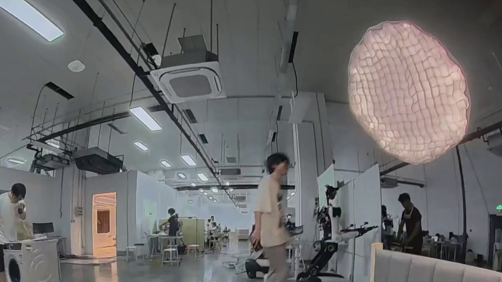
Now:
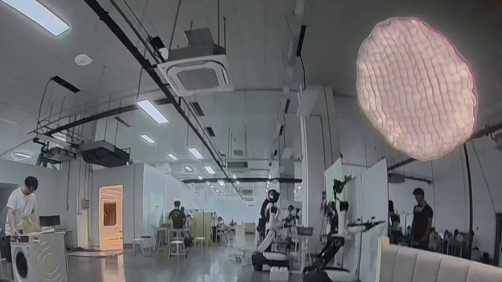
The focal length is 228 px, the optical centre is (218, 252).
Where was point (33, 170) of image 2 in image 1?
[26, 177]
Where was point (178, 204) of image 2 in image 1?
[172, 211]
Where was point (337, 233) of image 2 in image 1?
[331, 239]
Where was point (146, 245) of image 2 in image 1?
[140, 252]
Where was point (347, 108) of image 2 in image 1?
[339, 114]
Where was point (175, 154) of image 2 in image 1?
[168, 161]
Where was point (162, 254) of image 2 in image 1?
[156, 262]
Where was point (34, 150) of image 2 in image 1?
[28, 157]
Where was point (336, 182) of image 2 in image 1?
[329, 188]
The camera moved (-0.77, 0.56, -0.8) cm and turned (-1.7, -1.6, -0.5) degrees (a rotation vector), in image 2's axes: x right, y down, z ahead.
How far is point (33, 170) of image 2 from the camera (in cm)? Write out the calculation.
Match in image 1: (26, 177)
Lens distortion: too large to triangulate
Depth by eye ≈ 541.3 cm
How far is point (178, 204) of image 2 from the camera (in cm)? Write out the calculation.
Match in image 1: (172, 211)
Lens distortion: small
Corrected for the turn = (172, 211) rotated by (1.7, 1.6, 0.5) degrees = (179, 204)
Disparity in x = 179 − 178 = 1 px, too small to triangulate
Depth by eye ≈ 739.9 cm
